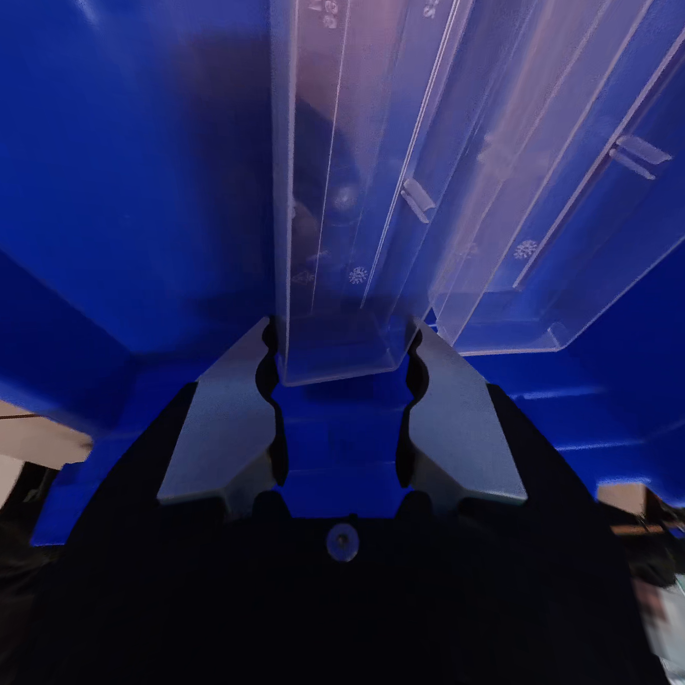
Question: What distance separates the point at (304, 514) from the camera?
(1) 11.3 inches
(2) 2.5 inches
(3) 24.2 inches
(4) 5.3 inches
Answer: 4

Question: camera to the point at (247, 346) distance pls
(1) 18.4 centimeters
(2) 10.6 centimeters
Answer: 2

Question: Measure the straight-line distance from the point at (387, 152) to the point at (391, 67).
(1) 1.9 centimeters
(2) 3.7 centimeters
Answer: 1

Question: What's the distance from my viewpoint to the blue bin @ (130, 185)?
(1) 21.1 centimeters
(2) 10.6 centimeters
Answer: 2

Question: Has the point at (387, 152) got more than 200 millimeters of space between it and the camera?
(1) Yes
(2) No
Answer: 2

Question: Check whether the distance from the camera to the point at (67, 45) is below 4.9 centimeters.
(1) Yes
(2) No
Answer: 2

